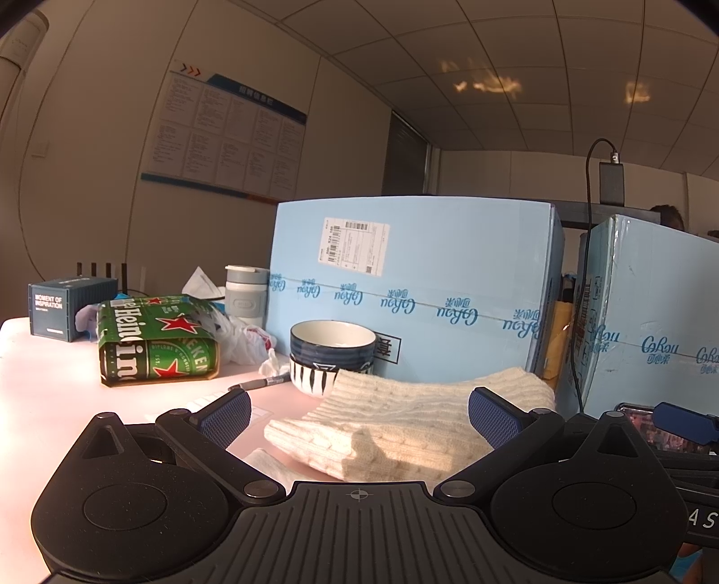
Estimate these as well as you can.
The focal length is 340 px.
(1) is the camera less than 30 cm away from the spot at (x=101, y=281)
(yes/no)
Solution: No.
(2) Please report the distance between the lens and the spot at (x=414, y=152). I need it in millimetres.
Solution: Roughly 3563 mm.
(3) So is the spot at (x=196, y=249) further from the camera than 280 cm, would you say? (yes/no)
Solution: No.
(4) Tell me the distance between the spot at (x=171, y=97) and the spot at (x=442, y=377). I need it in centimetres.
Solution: About 198.0 cm apart.
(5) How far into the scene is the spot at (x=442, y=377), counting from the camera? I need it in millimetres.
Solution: It's 400 mm away.
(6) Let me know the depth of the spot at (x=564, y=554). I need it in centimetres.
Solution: The depth is 3.8 cm.
